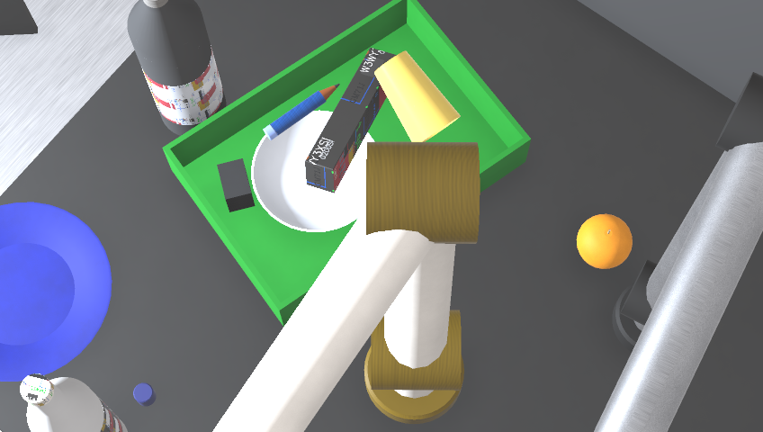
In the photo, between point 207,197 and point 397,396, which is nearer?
point 397,396

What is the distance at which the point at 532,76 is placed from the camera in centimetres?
177.3

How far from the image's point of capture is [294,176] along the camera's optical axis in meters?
1.72

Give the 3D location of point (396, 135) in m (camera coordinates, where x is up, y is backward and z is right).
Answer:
(0.105, -1.741, 0.019)

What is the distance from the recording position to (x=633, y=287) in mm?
1542

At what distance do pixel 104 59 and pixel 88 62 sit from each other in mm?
31

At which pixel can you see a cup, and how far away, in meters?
(415, 98), 1.639 meters

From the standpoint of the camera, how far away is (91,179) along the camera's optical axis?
1.73 meters

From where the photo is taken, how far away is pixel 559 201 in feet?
5.62

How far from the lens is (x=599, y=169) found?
1.73 m

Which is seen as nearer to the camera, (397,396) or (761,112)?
(761,112)

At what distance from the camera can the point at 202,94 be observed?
1648 millimetres

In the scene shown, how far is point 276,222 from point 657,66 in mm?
549

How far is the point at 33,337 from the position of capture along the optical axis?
1651mm

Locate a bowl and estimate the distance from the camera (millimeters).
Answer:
[291,188], 1713 millimeters

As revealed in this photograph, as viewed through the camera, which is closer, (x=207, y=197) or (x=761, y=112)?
(x=761, y=112)

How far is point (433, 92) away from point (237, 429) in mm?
595

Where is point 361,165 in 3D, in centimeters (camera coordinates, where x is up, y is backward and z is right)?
(6.5, -171.1, -2.6)

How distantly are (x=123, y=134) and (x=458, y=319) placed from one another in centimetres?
54.6
